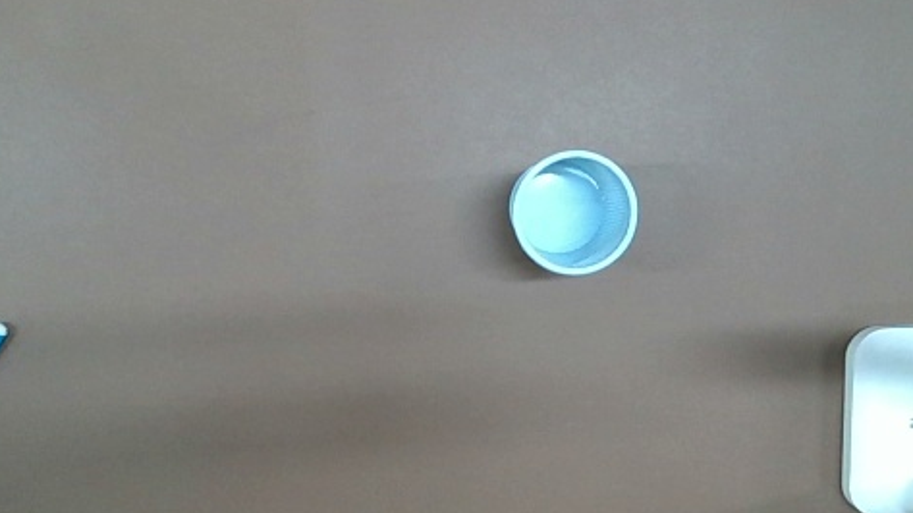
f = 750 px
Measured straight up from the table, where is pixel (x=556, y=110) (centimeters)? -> About 0.0 centimeters.
